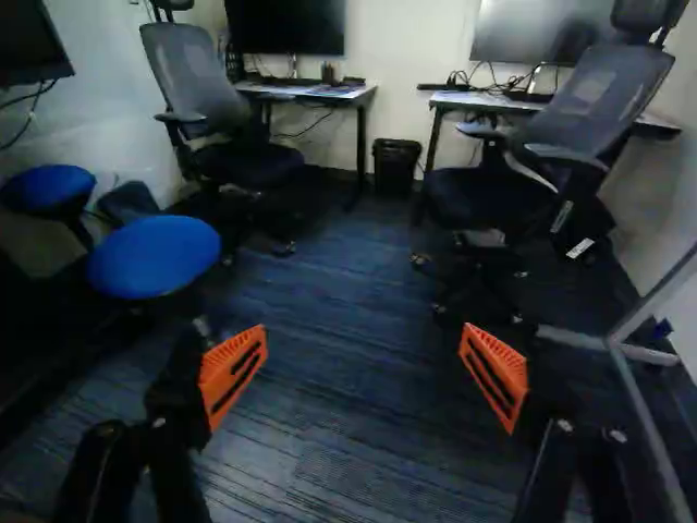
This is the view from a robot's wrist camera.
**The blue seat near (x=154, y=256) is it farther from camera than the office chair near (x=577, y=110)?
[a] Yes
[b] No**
[b]

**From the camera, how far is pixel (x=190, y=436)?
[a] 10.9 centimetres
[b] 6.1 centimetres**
[a]

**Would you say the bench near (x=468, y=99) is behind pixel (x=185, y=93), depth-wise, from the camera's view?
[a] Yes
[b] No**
[a]

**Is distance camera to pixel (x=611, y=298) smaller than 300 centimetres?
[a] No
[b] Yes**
[b]

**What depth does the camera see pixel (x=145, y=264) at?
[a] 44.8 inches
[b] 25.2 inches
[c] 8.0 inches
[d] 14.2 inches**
[b]

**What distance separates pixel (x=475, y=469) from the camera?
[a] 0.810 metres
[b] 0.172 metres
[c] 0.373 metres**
[a]

